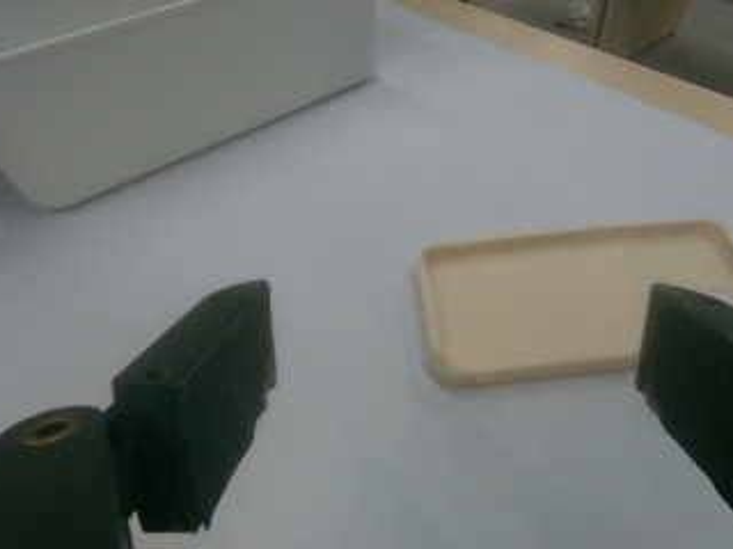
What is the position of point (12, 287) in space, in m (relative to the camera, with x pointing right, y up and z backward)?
(-0.191, -0.007, -0.287)

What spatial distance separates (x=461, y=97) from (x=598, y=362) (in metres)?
0.247

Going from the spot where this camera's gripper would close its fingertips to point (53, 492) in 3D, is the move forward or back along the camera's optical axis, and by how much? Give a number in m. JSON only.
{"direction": "back", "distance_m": 0.059}

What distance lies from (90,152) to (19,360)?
0.129 meters

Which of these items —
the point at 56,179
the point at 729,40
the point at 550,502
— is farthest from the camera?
the point at 729,40

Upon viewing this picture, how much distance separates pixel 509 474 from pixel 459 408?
0.033 metres

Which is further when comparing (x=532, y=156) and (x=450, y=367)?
(x=532, y=156)

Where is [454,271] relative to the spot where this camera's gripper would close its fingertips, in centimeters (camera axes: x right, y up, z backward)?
(2.8, 0.8, -15.0)

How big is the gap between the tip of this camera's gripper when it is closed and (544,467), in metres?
0.116

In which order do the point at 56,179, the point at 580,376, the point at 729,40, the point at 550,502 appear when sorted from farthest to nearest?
the point at 729,40 > the point at 56,179 > the point at 580,376 > the point at 550,502

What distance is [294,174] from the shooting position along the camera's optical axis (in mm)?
331

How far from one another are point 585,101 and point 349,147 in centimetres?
18.3

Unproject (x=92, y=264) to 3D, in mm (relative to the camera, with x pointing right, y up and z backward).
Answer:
(-152, 6, -293)

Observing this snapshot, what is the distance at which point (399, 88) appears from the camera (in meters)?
0.396

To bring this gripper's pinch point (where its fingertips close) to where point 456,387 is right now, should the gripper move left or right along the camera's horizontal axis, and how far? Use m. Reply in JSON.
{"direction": "right", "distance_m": 0.021}

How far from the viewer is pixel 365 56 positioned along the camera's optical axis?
38.7 cm

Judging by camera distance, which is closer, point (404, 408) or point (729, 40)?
point (404, 408)

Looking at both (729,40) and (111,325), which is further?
(729,40)

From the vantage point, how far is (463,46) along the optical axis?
437mm

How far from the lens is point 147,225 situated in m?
0.311

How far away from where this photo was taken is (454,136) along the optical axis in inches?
13.64

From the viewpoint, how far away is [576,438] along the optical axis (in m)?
0.195

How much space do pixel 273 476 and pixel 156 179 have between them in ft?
0.739

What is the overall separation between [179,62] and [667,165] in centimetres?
31.1

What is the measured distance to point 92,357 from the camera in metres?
0.249

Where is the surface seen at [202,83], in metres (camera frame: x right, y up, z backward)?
(-0.103, 0.122, -0.326)

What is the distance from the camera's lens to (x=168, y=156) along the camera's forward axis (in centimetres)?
34.2
